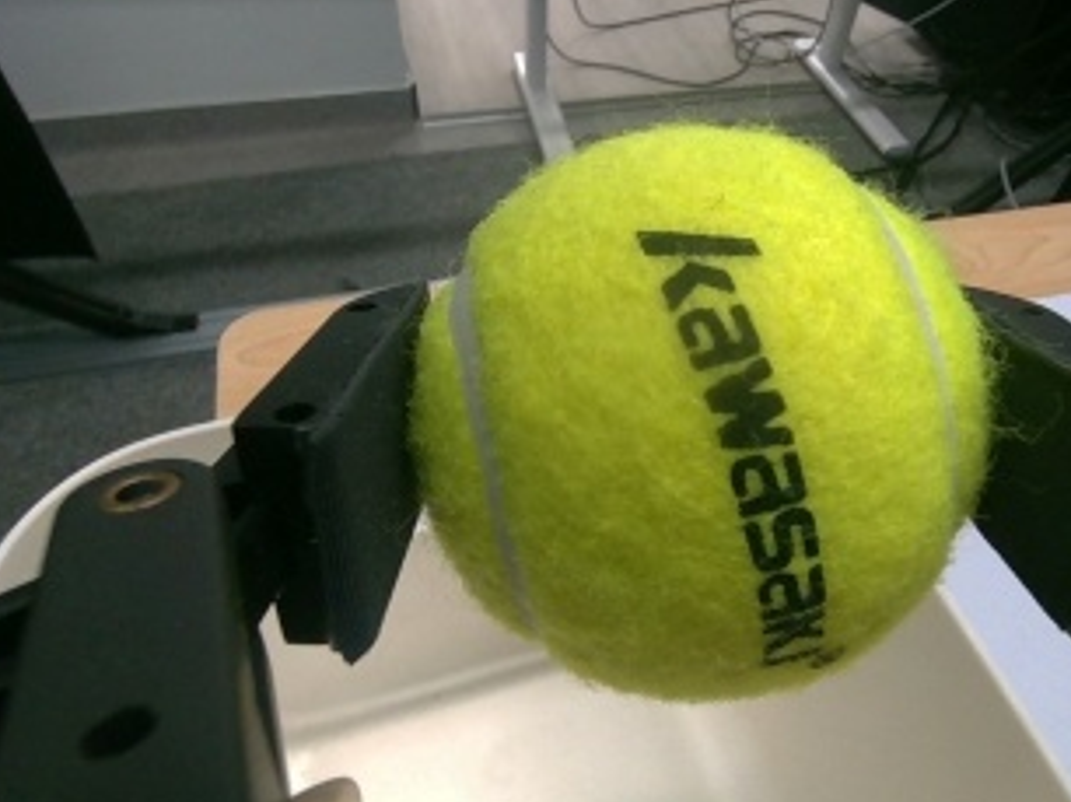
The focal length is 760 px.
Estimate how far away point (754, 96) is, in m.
1.946
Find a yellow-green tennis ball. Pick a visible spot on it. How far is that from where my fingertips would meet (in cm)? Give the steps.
Where the fingertips would meet: at (670, 369), depth ≈ 10.8 cm
Yellow-green tennis ball: at (701, 401), depth ≈ 7.6 cm
Ahead = object depth - fingertip depth = 7.6 - 10.8 = -3.2 cm
Right of the fingertips ≈ 0.2 cm
Down from the fingertips ≈ 0.4 cm
Straight-line distance = √(ahead² + right² + down²) = √((-3.2)² + 0.2² + 0.4²) = 3.2 cm
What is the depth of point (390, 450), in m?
0.091
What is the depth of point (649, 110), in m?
1.847
